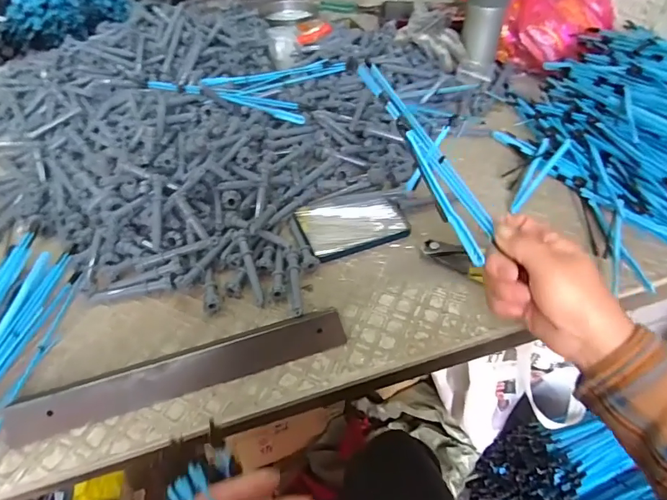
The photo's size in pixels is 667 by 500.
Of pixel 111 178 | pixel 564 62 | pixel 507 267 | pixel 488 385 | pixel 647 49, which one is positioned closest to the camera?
pixel 507 267

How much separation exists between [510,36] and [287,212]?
0.55 metres

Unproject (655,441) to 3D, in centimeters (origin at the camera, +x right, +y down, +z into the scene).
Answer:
(21.6, 12.9, 30.0)

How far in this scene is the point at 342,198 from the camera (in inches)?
23.18

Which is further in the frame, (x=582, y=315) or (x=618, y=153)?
(x=618, y=153)

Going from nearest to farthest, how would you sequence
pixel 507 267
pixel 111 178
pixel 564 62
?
pixel 507 267
pixel 111 178
pixel 564 62

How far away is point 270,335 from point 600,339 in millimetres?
281

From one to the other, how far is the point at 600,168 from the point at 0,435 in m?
0.71

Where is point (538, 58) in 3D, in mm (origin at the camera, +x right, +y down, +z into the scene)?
(358, -334, 776)

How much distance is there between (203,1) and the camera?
106.9 centimetres

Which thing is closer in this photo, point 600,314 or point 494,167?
point 600,314

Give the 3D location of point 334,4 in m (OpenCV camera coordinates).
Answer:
(0.000, -0.577, 1.031)

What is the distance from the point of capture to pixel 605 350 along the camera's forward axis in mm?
309

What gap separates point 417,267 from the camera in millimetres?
520

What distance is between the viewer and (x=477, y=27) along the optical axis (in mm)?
742

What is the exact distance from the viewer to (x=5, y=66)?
87.6 cm

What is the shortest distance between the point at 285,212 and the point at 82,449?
0.33 metres

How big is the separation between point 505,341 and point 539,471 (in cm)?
41.1

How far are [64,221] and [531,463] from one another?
32.13 inches

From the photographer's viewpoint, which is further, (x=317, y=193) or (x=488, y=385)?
(x=488, y=385)

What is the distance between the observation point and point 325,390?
1.375 ft

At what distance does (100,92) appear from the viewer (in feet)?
2.42

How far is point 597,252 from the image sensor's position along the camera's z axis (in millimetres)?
516
